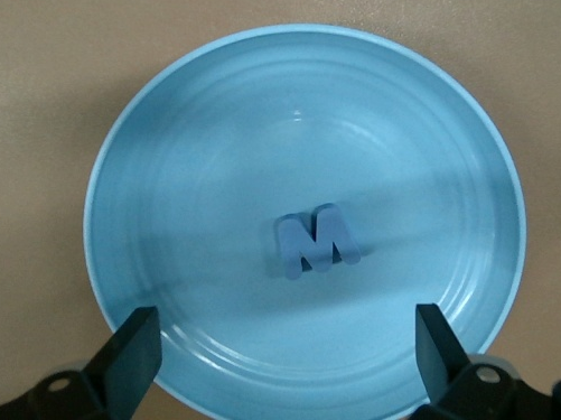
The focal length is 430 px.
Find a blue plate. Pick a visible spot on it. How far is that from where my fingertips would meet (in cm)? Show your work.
Where the fingertips would meet: at (288, 310), depth: about 16.4 cm
Blue plate: at (180, 129), depth: about 19.7 cm
Forward = object depth - fingertip depth = 19.7 - 16.4 = 3.3 cm
Right of the fingertips: about -5.1 cm
Down from the fingertips: about -7.0 cm
Distance = sqrt(forward^2 + right^2 + down^2) = sqrt(3.3^2 + (-5.1)^2 + (-7.0)^2) = 9.3 cm
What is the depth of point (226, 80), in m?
0.19
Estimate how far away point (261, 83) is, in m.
0.19
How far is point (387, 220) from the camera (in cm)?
21.0
